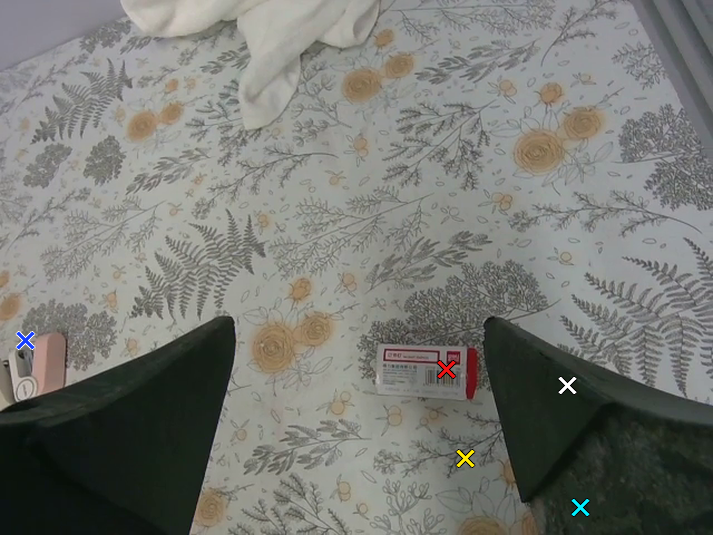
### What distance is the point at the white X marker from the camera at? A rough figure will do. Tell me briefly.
It's about 9 cm away.

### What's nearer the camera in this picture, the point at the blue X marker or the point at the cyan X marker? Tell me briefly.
The point at the cyan X marker is nearer.

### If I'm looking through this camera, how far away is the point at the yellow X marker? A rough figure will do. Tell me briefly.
Close to 32 cm.

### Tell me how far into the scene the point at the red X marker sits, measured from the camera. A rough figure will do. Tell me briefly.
It's 32 cm away.

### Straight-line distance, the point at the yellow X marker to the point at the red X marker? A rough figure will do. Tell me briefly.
Looks like 7 cm.

